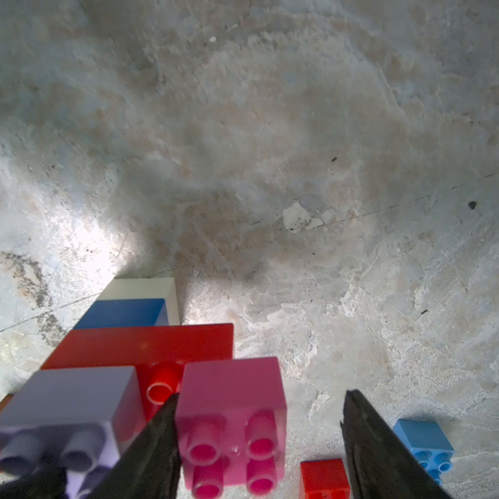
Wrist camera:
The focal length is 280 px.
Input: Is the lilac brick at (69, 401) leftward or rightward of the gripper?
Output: Left
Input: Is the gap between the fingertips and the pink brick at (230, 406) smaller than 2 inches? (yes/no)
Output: Yes
